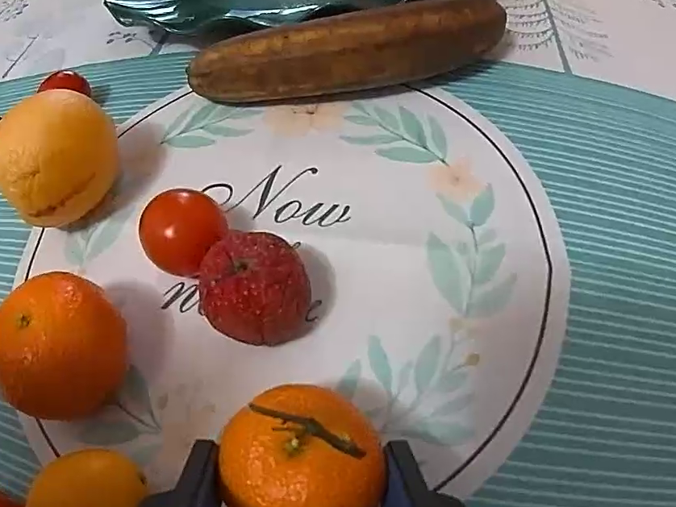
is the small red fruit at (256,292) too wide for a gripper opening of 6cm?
no
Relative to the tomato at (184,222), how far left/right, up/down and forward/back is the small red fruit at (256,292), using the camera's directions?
right: 2.4cm / down: 2.3cm / back: 1.6cm
